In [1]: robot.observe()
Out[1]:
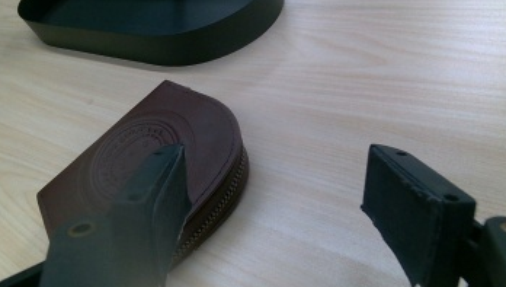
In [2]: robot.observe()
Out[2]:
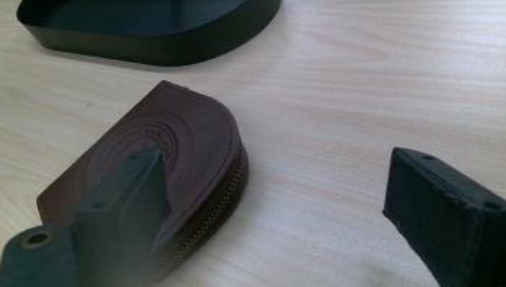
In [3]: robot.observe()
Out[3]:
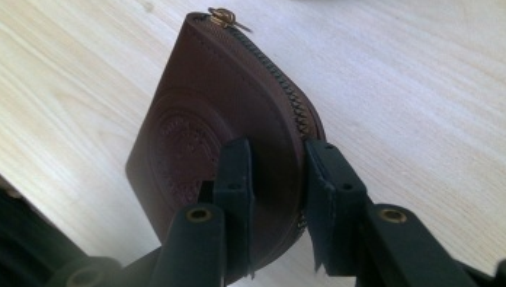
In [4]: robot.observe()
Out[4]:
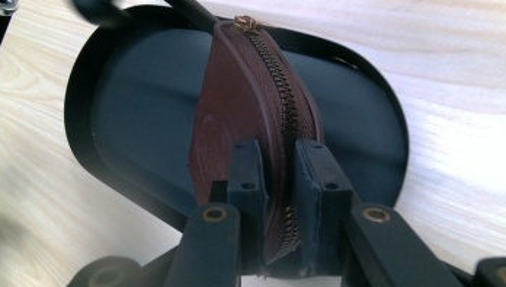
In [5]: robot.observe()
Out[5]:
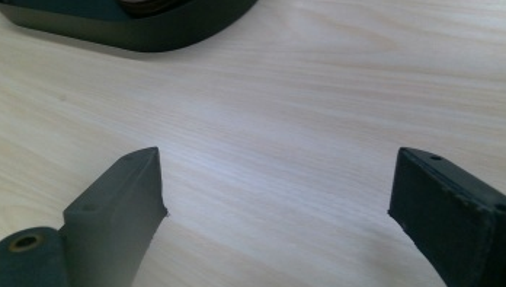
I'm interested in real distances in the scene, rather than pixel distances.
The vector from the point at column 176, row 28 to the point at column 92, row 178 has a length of 10.5 cm.
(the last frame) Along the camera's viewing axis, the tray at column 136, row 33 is 20.4 cm out.
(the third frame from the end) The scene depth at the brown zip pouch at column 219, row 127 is 12.8 cm.
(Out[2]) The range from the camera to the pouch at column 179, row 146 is 15.8 cm.
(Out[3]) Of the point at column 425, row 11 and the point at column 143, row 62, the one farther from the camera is the point at column 143, row 62.
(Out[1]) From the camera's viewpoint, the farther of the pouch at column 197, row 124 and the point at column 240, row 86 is the point at column 240, row 86.
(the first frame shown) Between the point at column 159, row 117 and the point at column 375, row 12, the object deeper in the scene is the point at column 375, row 12.
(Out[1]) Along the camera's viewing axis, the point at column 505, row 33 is 20.2 cm out.
